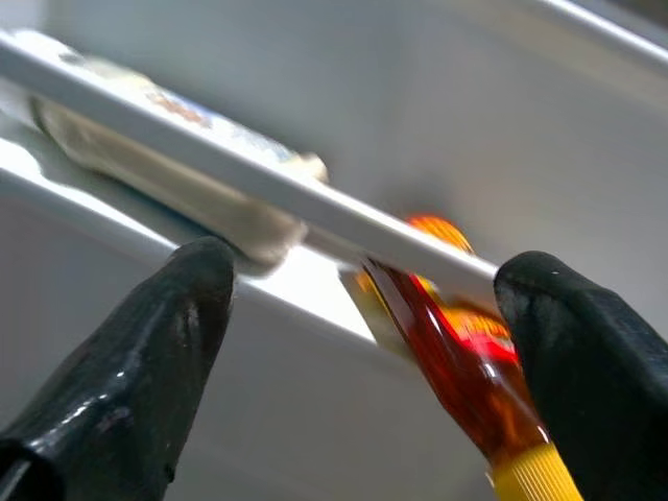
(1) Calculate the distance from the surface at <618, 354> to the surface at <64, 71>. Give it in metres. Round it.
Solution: I'd say 0.18 m.
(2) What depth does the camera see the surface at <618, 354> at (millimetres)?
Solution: Close to 62 mm.
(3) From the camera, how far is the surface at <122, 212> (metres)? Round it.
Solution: I'd say 0.17 m.
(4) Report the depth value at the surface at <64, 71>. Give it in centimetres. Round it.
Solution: The camera is 15 cm from the surface at <64, 71>.
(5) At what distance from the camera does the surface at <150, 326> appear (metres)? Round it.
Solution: It's about 0.06 m away.
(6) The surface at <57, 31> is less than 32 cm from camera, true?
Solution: yes
